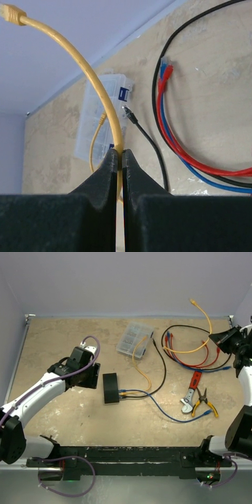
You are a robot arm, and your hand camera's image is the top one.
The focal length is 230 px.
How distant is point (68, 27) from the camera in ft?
1.672

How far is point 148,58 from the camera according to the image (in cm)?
47.8

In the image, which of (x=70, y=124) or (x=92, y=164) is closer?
(x=92, y=164)

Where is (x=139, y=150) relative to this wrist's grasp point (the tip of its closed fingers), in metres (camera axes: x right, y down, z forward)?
(0.030, 0.022, 0.313)

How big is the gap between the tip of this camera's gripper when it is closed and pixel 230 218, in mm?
119

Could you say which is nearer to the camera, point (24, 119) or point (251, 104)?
point (251, 104)

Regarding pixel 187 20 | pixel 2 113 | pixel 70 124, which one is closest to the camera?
pixel 187 20

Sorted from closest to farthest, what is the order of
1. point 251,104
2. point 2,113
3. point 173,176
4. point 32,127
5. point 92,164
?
point 251,104, point 173,176, point 92,164, point 32,127, point 2,113

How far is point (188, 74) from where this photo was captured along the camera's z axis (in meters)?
0.400

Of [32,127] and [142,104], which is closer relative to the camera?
[142,104]

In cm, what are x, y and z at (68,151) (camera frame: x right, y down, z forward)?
(-17.1, 7.6, 67.2)

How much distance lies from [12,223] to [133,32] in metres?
0.546

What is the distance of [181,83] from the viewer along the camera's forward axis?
40.7 cm

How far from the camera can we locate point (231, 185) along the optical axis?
31.6 cm

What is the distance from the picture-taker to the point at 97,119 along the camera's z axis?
51.8 cm

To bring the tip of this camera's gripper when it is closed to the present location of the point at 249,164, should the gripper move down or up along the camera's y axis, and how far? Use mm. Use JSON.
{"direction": "down", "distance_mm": 24}

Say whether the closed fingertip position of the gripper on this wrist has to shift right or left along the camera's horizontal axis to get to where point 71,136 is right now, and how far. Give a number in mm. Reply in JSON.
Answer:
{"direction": "left", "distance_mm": 159}

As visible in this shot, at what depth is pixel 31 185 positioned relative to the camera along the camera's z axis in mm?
846

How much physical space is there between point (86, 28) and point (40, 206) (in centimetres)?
54.5

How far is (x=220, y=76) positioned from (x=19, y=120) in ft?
2.999

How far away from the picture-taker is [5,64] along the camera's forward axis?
0.638 m

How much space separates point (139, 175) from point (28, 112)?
1.011 meters

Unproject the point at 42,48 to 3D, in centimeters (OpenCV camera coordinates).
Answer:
(-21.4, -19.6, 57.9)

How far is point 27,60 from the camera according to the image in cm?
62.4

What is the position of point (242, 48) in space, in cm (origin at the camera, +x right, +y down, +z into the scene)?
(17.1, -11.4, 33.6)

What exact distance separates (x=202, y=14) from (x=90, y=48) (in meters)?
0.302

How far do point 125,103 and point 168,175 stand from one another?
0.574ft
